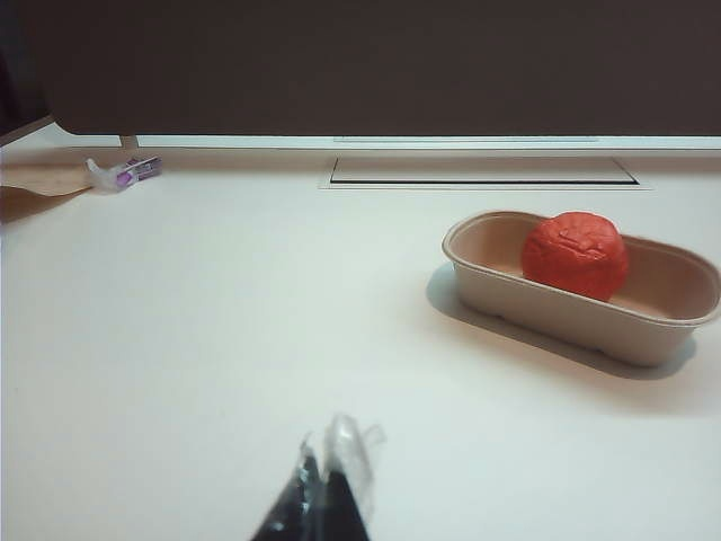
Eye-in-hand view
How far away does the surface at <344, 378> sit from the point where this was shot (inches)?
Depth: 13.3 inches.
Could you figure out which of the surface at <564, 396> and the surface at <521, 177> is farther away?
I think the surface at <521, 177>.
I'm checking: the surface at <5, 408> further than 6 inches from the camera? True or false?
true
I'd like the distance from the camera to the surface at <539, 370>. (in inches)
Roughly 13.4 inches.
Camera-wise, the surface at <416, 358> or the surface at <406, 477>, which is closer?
That would be the surface at <406, 477>.
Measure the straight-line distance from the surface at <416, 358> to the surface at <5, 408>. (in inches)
They're about 10.3 inches apart.
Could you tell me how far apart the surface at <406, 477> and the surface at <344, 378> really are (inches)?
Straight line: 3.3 inches.
